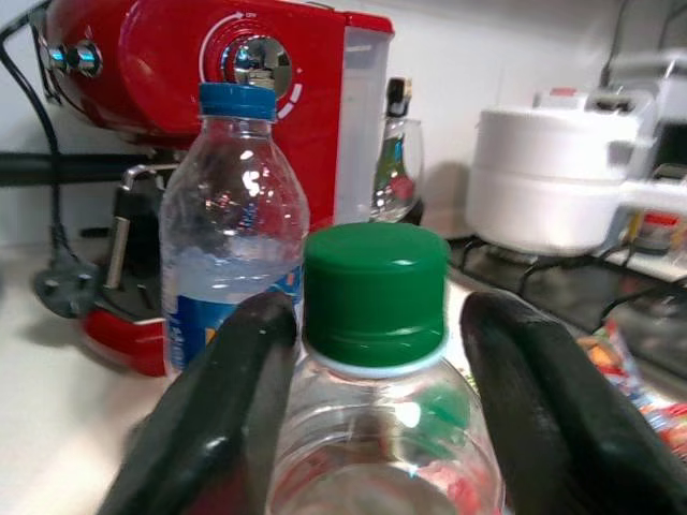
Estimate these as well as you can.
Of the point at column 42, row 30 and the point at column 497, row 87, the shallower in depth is the point at column 42, row 30.
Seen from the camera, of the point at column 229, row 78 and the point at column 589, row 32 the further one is the point at column 589, row 32.
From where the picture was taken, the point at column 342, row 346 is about 0.086 m away.
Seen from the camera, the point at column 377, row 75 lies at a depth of 0.374 m.
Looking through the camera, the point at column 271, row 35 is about 0.300 m away.
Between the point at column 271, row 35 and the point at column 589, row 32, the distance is 0.771 m.
